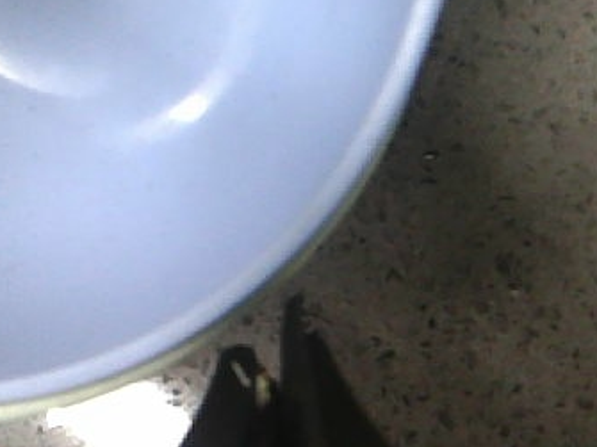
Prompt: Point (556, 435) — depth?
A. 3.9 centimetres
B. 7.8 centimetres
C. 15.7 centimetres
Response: C. 15.7 centimetres

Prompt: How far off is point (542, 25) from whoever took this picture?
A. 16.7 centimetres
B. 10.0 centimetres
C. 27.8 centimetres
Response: A. 16.7 centimetres

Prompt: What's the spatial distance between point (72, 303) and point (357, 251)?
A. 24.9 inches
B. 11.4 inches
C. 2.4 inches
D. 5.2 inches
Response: C. 2.4 inches

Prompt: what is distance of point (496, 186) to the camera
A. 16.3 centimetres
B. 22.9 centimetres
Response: A. 16.3 centimetres

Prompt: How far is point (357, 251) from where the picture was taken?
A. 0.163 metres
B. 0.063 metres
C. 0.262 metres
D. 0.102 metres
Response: A. 0.163 metres

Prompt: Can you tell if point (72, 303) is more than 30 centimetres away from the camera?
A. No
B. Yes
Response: A. No

